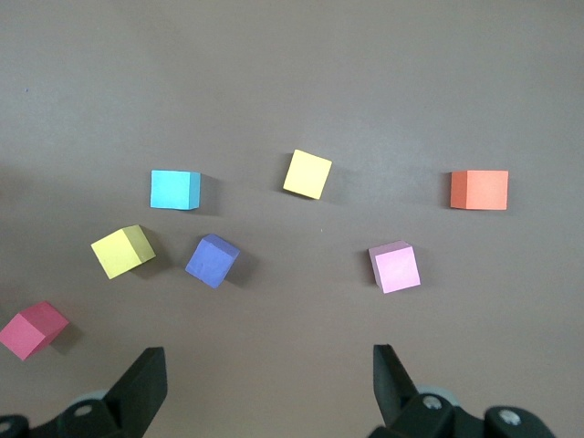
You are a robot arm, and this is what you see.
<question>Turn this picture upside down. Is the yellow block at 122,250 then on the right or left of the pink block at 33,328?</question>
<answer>Left.</answer>
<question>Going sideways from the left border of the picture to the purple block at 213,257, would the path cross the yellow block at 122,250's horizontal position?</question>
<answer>Yes.</answer>
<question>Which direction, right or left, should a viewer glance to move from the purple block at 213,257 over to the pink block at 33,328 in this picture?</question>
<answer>Left.</answer>
